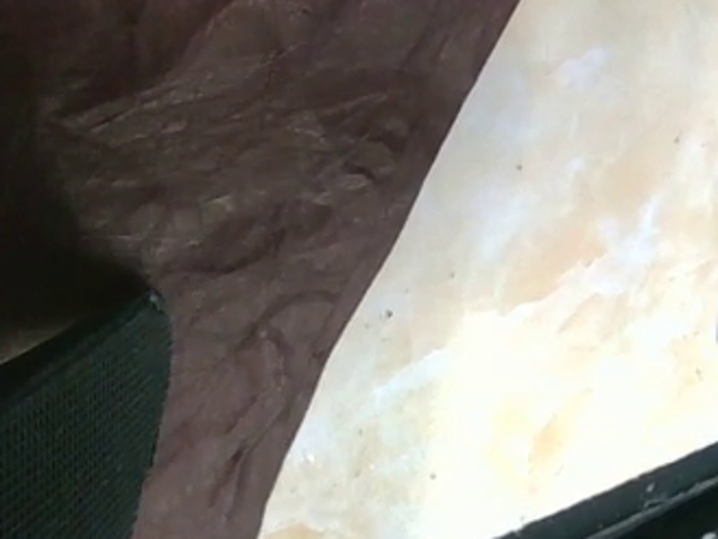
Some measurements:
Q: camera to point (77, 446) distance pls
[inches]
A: 4.6
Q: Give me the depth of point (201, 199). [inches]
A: 5.9
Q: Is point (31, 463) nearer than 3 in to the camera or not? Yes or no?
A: No.
